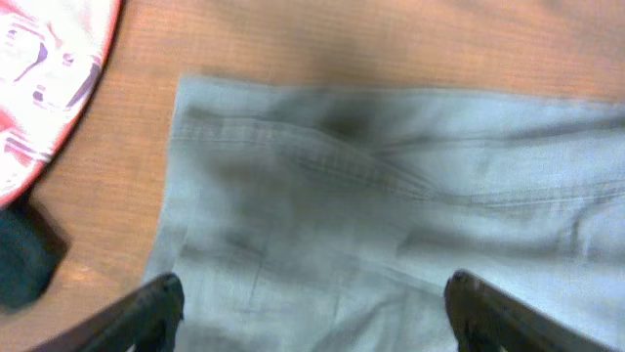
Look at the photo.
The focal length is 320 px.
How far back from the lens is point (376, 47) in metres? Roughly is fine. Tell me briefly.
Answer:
It's roughly 0.24 meters from the lens.
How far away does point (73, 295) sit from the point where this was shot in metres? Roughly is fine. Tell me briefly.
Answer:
0.19 meters or so.
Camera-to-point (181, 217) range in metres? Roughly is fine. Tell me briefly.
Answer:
About 0.20 meters from the camera.
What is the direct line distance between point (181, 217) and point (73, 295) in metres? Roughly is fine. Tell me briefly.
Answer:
Close to 0.08 meters.
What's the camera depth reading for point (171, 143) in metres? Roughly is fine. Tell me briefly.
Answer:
The depth is 0.21 meters.
